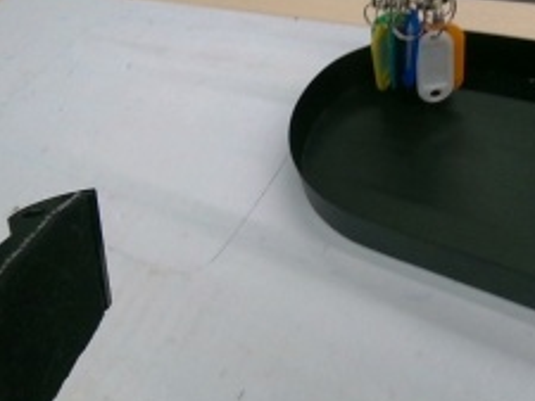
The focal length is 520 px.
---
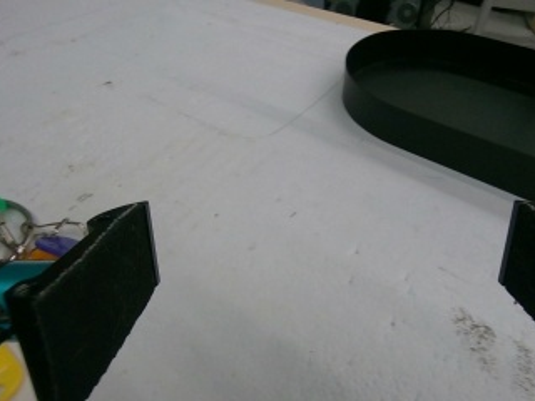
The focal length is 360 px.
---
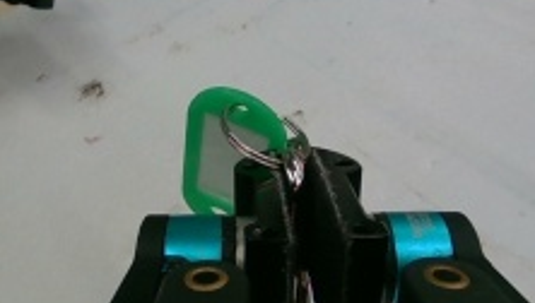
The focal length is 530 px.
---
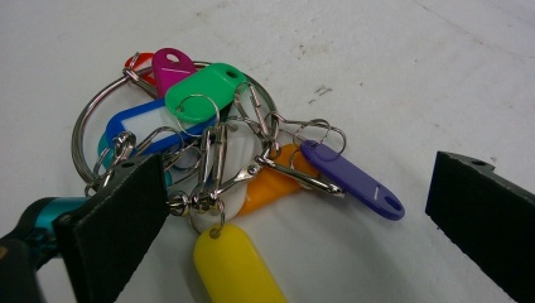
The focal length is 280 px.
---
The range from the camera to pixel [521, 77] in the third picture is 33.4 centimetres.
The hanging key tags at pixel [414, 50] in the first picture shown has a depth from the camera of 29.9 centimetres.
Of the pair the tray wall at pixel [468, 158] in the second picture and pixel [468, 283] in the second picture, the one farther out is the tray wall at pixel [468, 158] in the second picture.
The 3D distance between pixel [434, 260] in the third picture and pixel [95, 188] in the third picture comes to 26.9 centimetres.
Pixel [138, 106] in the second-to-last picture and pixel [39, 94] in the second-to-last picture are 8.4 centimetres apart.
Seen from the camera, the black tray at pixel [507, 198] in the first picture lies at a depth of 27.3 centimetres.
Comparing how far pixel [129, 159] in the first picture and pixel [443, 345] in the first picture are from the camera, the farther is pixel [129, 159] in the first picture.
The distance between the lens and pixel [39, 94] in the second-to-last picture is 38.3 centimetres.
